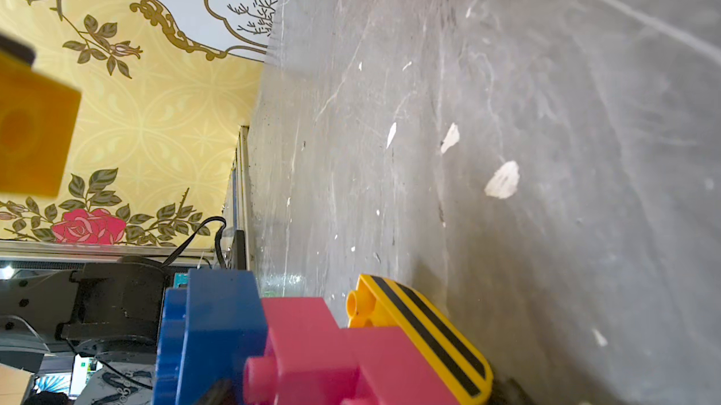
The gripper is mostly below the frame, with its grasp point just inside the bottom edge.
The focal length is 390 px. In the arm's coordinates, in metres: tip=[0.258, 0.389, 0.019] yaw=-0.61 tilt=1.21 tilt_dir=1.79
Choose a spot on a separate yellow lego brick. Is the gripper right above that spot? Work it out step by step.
Separate yellow lego brick: pixel (383, 302)
Spot straight below the gripper: (434, 389)
Offset right in the image ~ -0.001 m
Offset up in the image ~ 0.021 m
Image right, in the arm's axes = (cos(yaw), sin(yaw)) = (cos(-0.61), sin(-0.61)) = (0.820, -0.573)
Image up, in the arm's axes = (-sin(yaw), cos(yaw)) = (0.573, 0.820)
Move = offset right * image right + offset up * image up = -0.001 * (0.820, -0.573) + 0.021 * (0.573, 0.820) = (0.011, 0.018) m
Target = tip + move = (0.258, 0.389) + (0.011, 0.018) = (0.269, 0.407) m
Length of the move = sqrt(0.011**2 + 0.018**2) = 0.021 m
Lined up (within 0.02 m)? 0.021 >= 0.02, so no
